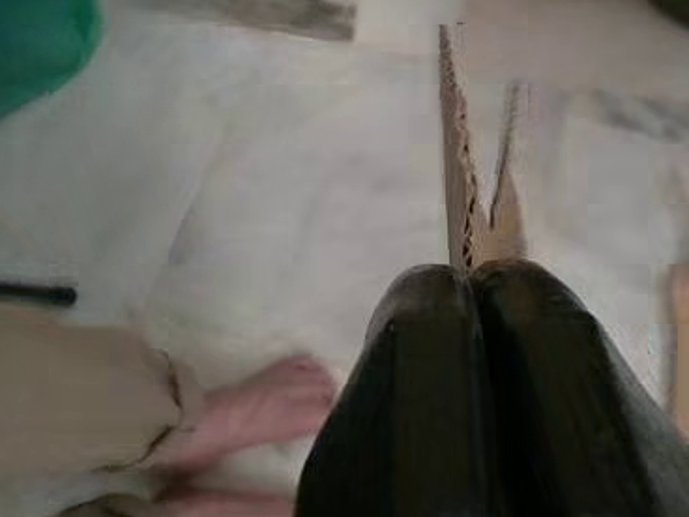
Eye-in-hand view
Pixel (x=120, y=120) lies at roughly 89.0 cm from the camera.
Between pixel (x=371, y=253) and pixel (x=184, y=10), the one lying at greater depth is pixel (x=184, y=10).
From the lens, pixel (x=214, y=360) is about 79.8 cm away.
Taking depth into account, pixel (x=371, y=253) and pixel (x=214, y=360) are 19.8 cm apart.
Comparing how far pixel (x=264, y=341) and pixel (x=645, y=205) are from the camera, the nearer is pixel (x=645, y=205).
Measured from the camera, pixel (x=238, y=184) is 82.5 cm away.
